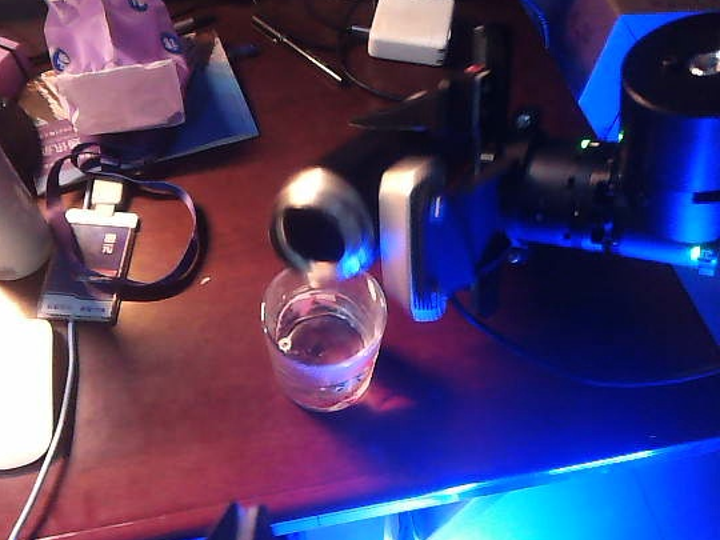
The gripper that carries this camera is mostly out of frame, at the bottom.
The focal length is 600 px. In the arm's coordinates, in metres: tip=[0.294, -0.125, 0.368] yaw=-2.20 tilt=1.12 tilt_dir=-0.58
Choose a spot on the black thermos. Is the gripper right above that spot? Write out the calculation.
Black thermos: pixel (327, 218)
Spot straight below the gripper: below the image
Error right in the image ≈ 0.008 m
Error up in the image ≈ 0.169 m
Image right, in the arm's axes = (cos(yaw), sin(yaw)) = (cos(-2.20), sin(-2.20)) = (-0.589, -0.808)
Image up, in the arm's axes = (-sin(yaw), cos(yaw)) = (0.808, -0.589)
Move = error right × image right + error up × image up = 0.008 × (-0.589, -0.808) + 0.169 × (0.808, -0.589) = (0.132, -0.106) m
Goal = tip + move = (0.294, -0.125) + (0.132, -0.106) = (0.426, -0.231) m
Distance to move = √(0.132² + (-0.106)²) = 0.169 m
Lined up (within 0.02 m)? 0.169 ≥ 0.02, so no
